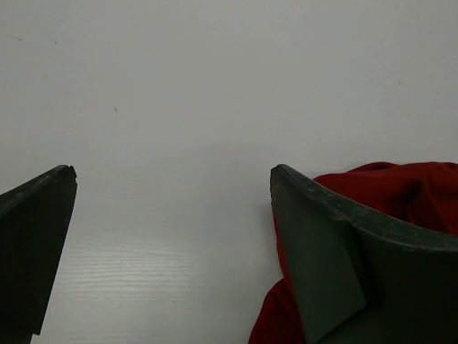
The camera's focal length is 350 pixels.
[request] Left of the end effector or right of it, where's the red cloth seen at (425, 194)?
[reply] For alignment with the red cloth, the direction of travel is right.
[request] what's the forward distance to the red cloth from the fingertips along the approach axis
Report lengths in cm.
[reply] Looking down the gripper's axis, the fingertips are behind the red cloth by 6.7 cm.
